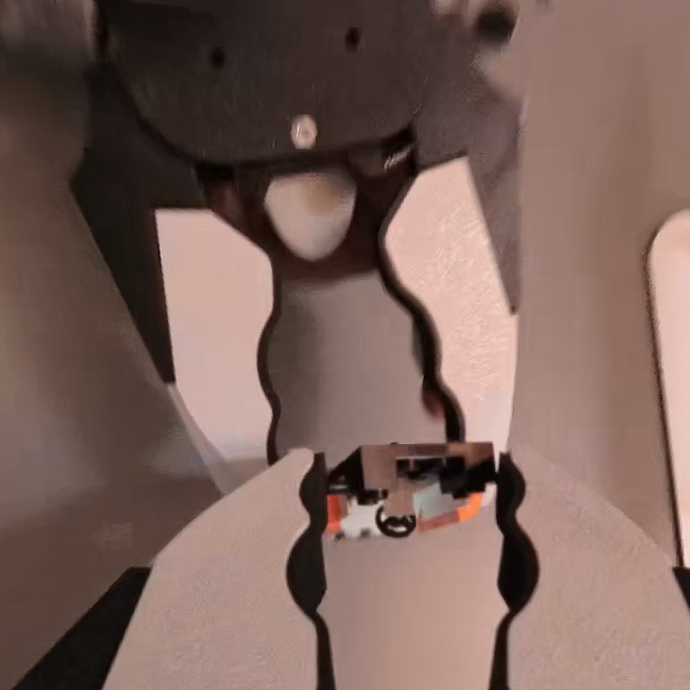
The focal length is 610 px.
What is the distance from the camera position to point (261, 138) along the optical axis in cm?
16.1

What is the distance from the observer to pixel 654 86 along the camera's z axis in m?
0.383

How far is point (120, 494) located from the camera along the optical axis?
10.91 inches

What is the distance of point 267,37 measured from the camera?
0.162 m

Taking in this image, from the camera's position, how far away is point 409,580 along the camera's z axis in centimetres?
26.9

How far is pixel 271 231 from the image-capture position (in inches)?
7.54

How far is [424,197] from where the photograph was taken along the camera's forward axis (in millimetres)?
166

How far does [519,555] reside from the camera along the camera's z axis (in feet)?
0.298

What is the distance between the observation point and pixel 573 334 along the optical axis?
0.322 meters
